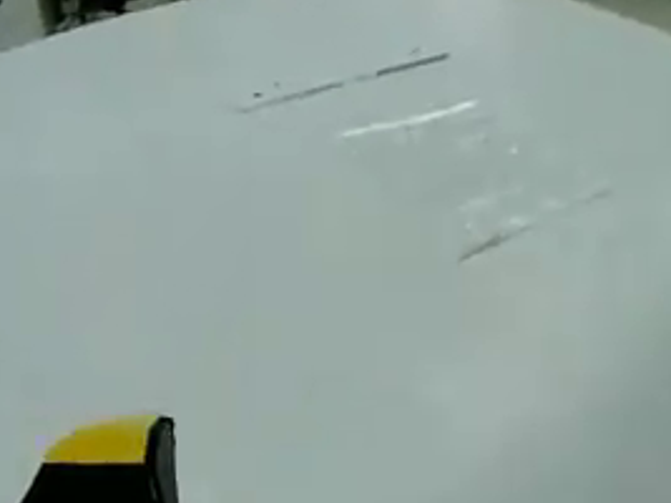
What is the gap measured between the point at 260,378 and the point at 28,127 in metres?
0.512

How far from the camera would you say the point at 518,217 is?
0.399m

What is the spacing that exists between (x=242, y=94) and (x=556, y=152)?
363 millimetres

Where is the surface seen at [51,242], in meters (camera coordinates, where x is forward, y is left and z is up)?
(0.414, 0.246, 0.000)

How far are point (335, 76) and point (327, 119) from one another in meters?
0.119

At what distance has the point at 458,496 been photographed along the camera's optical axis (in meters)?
0.239

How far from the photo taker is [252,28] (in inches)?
31.84

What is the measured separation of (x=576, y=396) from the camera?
272mm

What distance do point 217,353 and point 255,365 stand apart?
2.7cm

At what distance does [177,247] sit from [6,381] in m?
0.170

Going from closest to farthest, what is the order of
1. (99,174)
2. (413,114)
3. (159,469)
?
(159,469)
(99,174)
(413,114)

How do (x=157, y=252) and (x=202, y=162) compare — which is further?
(x=202, y=162)

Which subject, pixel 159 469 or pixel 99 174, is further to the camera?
pixel 99 174

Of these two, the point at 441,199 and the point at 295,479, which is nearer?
the point at 295,479

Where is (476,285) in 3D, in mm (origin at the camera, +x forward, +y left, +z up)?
(347, -93, -24)

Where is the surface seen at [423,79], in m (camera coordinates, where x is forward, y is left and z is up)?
(0.611, -0.103, 0.206)

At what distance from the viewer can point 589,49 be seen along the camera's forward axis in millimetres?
685

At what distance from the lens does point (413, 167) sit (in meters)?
0.463

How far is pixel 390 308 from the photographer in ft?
1.116

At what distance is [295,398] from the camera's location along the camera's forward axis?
0.965ft

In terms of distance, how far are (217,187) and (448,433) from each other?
0.293m

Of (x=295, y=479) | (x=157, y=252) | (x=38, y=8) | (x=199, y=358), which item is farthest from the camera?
(x=38, y=8)

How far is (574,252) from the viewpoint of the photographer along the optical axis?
36.0cm
